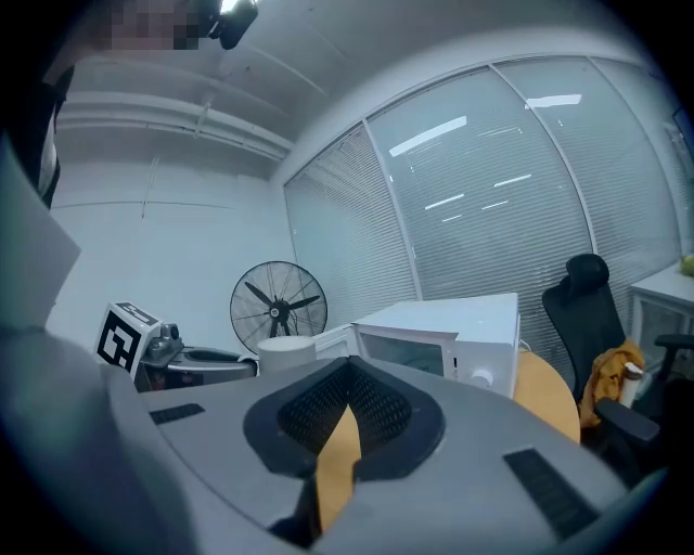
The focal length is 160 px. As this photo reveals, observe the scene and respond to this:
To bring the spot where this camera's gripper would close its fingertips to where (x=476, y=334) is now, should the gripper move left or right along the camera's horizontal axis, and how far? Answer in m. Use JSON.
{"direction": "right", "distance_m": 0.227}

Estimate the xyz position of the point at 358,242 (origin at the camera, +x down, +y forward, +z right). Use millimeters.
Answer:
(-250, 1171, 69)

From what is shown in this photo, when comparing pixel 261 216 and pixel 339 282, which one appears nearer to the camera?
pixel 339 282

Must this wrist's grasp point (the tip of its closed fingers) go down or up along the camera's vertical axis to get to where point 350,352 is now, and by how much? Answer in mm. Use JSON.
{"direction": "down", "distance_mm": 195}

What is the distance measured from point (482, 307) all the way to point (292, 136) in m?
2.233

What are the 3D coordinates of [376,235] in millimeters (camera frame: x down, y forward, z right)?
(-278, 1084, 189)

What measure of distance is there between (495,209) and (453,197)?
0.233 meters

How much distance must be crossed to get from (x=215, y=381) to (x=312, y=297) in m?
1.089

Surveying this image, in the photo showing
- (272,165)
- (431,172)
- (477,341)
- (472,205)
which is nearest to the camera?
(477,341)

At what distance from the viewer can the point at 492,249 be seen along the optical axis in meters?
0.688

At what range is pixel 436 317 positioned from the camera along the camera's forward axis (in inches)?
15.15

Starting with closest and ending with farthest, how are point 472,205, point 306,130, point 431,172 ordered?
point 472,205
point 431,172
point 306,130

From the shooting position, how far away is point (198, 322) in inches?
40.41

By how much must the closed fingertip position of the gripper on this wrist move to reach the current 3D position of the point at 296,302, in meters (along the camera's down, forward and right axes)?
(0.147, 1.109, -0.393)

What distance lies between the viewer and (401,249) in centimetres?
99.3

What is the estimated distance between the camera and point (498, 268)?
68.0cm

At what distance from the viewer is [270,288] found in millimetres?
1193

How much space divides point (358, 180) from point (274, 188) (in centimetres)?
115.6

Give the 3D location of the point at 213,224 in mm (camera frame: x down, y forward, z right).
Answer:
(-487, 1245, -1271)

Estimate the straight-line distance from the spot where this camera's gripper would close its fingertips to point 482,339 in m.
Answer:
0.248

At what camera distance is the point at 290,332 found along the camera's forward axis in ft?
4.141

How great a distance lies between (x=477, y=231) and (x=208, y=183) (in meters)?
2.297

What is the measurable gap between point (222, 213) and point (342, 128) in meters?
1.359

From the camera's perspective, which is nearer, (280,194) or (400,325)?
(400,325)

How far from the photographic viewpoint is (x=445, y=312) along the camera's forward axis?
1.301 feet

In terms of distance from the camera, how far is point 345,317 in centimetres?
130.4

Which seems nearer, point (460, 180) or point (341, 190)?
point (460, 180)
